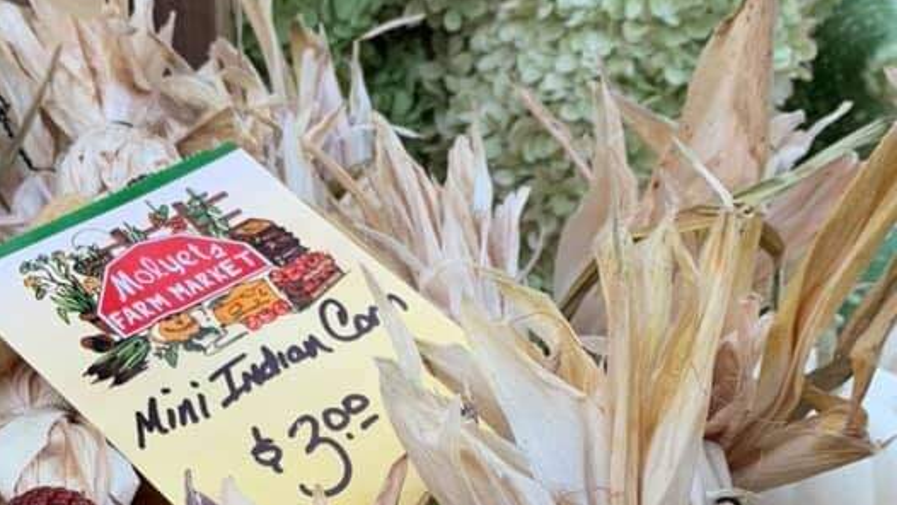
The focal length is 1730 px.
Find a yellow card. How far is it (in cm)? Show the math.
Location: (215, 340)
Endpoints: (26, 232), (415, 488)
Span in pixels = sqrt((415 - 26)**2 + (488 - 232)**2) = 466 px
Actual span ~ 12.1 cm
Distance from the camera = focal length * actual span / span in pixels = 1730 * 12.1 / 466 = 44.9 cm
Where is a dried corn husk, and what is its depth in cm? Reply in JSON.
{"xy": [592, 488], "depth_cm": 37.5}
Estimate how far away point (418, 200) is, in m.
0.527
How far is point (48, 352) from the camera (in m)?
0.439
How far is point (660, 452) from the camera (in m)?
0.375
